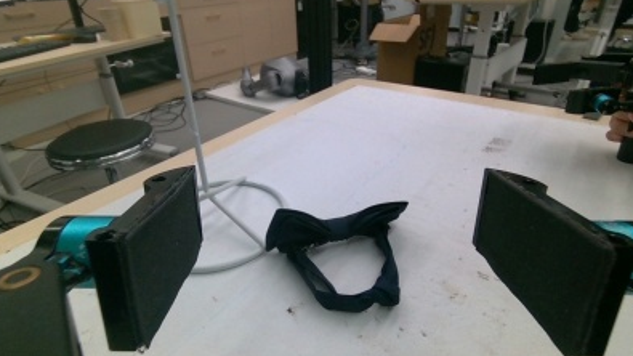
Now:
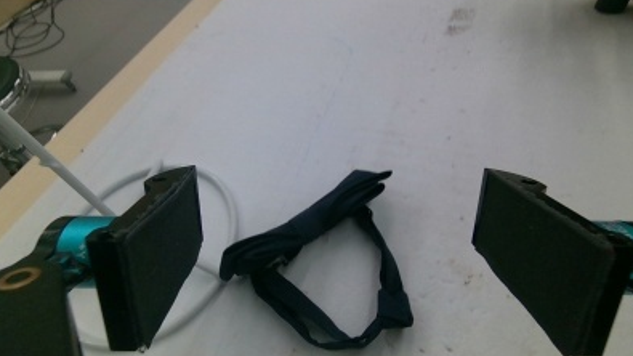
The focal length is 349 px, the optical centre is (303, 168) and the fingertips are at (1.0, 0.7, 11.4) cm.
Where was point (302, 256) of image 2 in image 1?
[327, 252]
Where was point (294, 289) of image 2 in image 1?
[314, 265]
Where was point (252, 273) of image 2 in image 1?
[289, 252]
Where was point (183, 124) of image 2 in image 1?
[266, 162]
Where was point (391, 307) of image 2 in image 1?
[384, 283]
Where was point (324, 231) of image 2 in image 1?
[348, 236]
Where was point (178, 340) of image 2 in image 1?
[220, 277]
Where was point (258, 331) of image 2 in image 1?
[279, 285]
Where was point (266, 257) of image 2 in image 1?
[301, 238]
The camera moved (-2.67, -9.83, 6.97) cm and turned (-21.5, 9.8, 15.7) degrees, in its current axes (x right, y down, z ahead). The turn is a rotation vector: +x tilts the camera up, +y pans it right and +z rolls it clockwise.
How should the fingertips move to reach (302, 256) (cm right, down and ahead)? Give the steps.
Match in image 1: (327, 252)
Lens distortion: small
Corrected for the turn = (327, 252) rotated by (21.5, -9.8, -15.7) degrees = (271, 119)
Parallax in y = 119 - 256 = -137 px
Pixels from centre = 119 - 168 = -49 px
Depth = (focal length * move down - pixels from centre * move ahead) / parallax = (349 * (-9.83) - (-49) * 6.97) / (-137) = (-3430.67 - (-341.53)) / (-137) = -3089.14 / (-137) = 22.5 cm
Right of the camera = (x - centre x) * depth / focal length = (302 - 303) * 22.5 / 349 = -0.1 cm
Down from the camera = (y - centre y) * depth / focal length = (256 - 168) * 22.5 / 349 = 5.7 cm
Offset = (right, down, depth) - fingertips = (-0.1, 5.7, 22.5) - (1.0, 0.7, 11.4) = (-1.1, 5.0, 11.1) cm
Between the fingers? no
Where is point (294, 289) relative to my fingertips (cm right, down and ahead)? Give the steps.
Match in image 1: (314, 265)
Lens distortion: small
Corrected for the turn = (314, 265) rotated by (21.5, -9.8, -15.7) degrees = (262, 135)
Parallax in y = 135 - 289 = -154 px
Pixels from centre = 135 - 168 = -33 px
Depth = (focal length * move down - pixels from centre * move ahead) / parallax = (349 * (-9.83) - (-33) * 6.97) / (-154) = (-3430.67 - (-230.01)) / (-154) = -3200.66 / (-154) = 20.8 cm
Right of the camera = (x - centre x) * depth / focal length = (294 - 303) * 20.8 / 349 = -0.5 cm
Down from the camera = (y - centre y) * depth / focal length = (289 - 168) * 20.8 / 349 = 7.2 cm
Offset = (right, down, depth) - fingertips = (-0.5, 7.2, 20.8) - (1.0, 0.7, 11.4) = (-1.5, 6.5, 9.4) cm
Between the fingers? no
